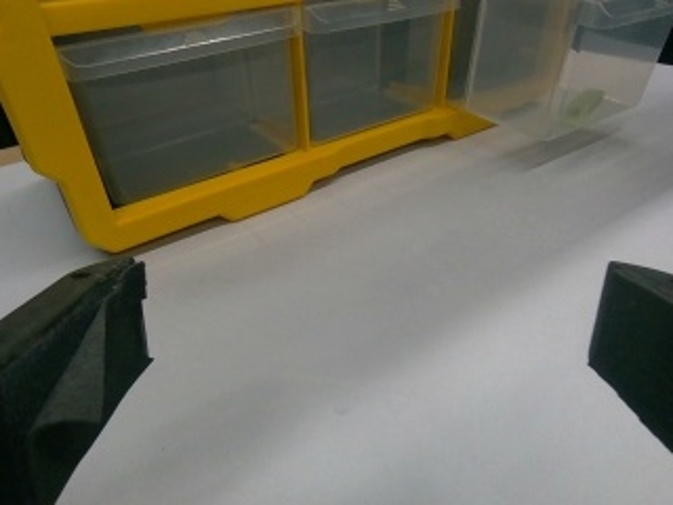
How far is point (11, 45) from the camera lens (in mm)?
170

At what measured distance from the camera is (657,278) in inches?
3.14

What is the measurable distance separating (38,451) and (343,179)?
26.6 cm

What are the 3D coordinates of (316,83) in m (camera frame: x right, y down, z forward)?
(-0.012, -0.101, 0.271)

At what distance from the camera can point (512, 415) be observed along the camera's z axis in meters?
0.162

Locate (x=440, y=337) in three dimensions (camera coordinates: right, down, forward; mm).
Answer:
(44, 36, 193)

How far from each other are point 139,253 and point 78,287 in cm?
17.8

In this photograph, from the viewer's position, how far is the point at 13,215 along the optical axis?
282mm

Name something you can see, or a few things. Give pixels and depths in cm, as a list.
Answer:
- drawer [602, 64]: 28.6 cm
- cabinet [223, 194]: 25.4 cm

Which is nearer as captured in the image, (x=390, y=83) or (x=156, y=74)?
(x=156, y=74)

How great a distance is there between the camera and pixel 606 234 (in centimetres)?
25.3

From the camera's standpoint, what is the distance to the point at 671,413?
0.243 feet

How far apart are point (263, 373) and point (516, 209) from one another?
0.601 feet

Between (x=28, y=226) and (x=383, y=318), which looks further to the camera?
(x=28, y=226)

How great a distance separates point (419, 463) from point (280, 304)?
0.309 feet

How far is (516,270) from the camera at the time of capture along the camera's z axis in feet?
0.753

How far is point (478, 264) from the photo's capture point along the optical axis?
234 mm
